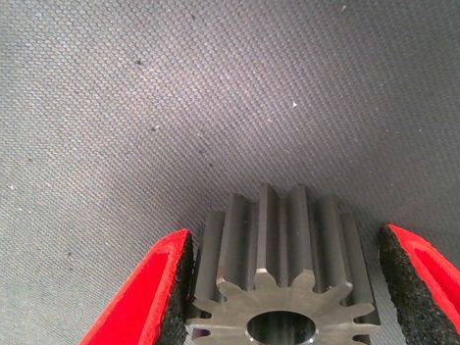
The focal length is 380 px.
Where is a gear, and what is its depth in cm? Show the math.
Location: (283, 298)
Opposite edges: (194, 280), (369, 280)
Span in pixels = 369 - 194 = 175 px
Physical span ≈ 3.5 cm
Depth = focal length × physical span / span in pixels = 380 × 3.5 / 175 = 7.6 cm
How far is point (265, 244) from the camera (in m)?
0.074
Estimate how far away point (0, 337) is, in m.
0.137
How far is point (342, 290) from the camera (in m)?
0.071
